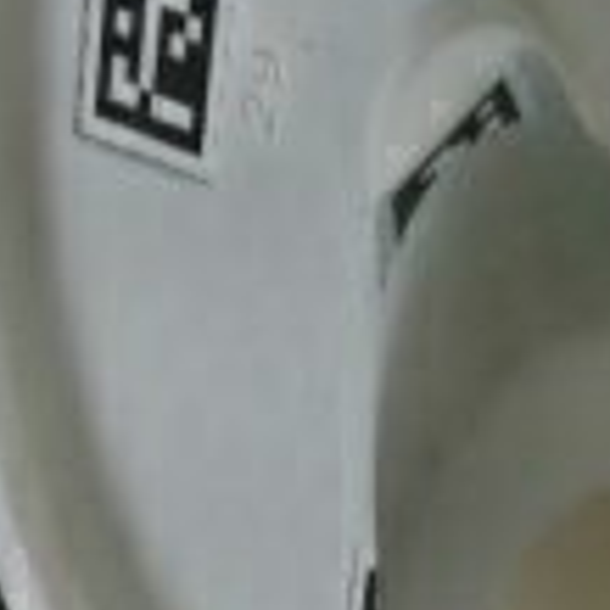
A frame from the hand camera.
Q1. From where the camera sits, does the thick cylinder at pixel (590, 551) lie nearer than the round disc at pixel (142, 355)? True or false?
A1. true

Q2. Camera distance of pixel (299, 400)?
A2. 7.2 inches

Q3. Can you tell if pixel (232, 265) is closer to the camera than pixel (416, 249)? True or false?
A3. false

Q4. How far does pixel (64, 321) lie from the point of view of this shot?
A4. 7.1 inches

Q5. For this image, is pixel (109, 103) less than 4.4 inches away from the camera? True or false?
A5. false

